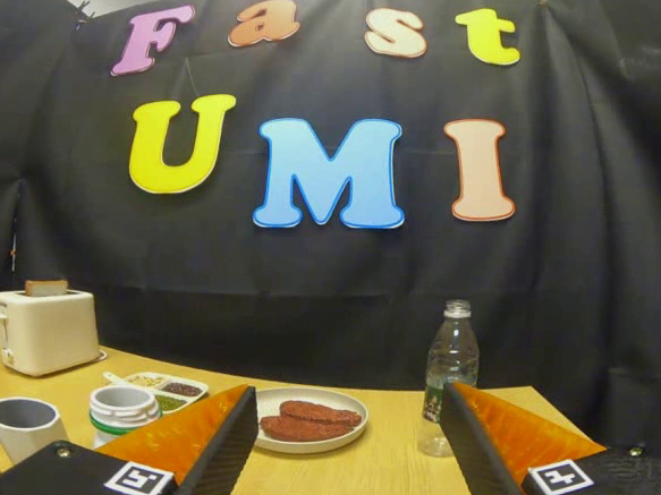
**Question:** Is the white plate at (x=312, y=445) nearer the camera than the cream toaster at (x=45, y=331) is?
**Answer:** yes

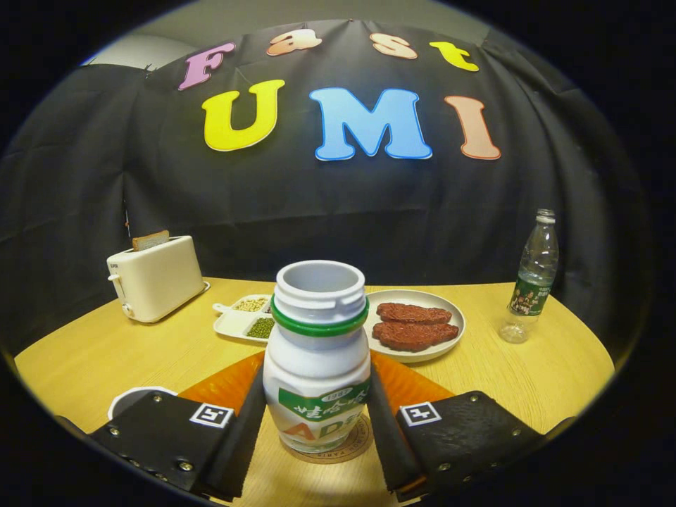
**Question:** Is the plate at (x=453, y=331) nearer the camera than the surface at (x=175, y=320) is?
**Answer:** yes

